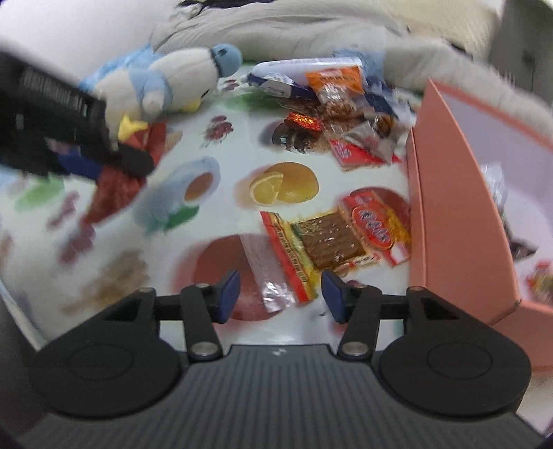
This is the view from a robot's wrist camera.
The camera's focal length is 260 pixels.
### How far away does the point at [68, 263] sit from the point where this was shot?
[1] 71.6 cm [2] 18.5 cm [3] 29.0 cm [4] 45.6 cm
[2]

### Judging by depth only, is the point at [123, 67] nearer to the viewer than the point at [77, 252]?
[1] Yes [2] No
[2]

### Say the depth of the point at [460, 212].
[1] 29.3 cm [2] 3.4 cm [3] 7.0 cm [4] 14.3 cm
[4]

